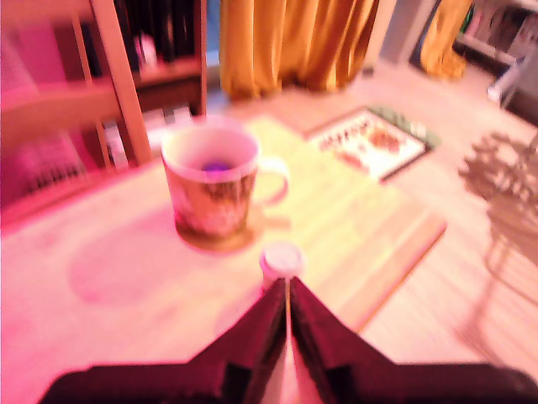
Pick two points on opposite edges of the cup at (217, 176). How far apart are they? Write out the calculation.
Physical span ≈ 9.9 cm
Edge pixels: (169, 187), (284, 163)
Span in pixels = √((284 − 169)² + (187 − 163)²) = 117 px
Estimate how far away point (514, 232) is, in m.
1.466
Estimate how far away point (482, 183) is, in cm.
167.5
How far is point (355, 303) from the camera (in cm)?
31.1
